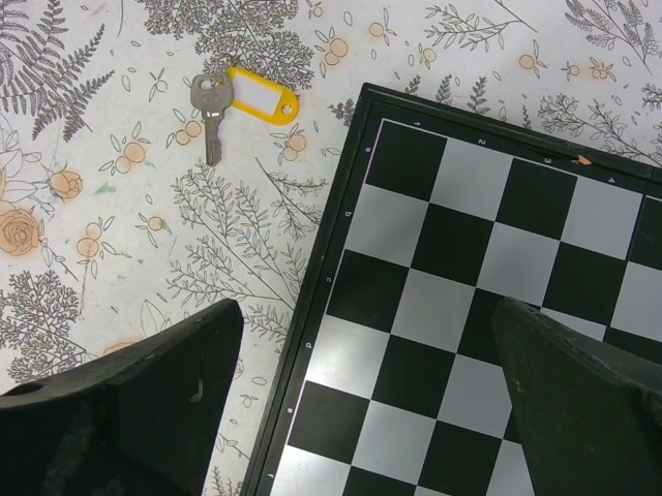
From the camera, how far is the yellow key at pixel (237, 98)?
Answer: 262mm.
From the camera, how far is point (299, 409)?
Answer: 233mm.
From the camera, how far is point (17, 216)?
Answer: 274mm.
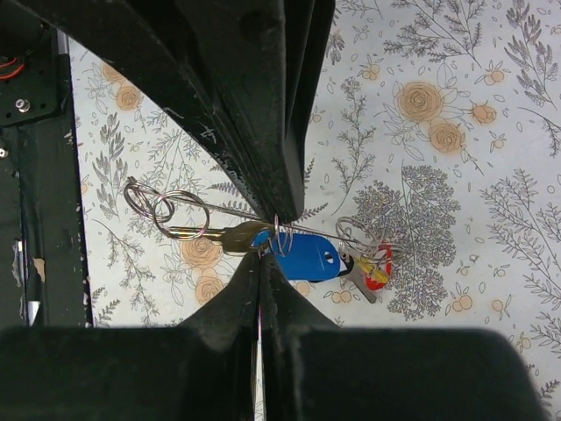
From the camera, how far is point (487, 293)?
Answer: 314mm.
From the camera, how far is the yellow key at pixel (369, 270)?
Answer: 325mm.
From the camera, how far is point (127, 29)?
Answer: 75mm.
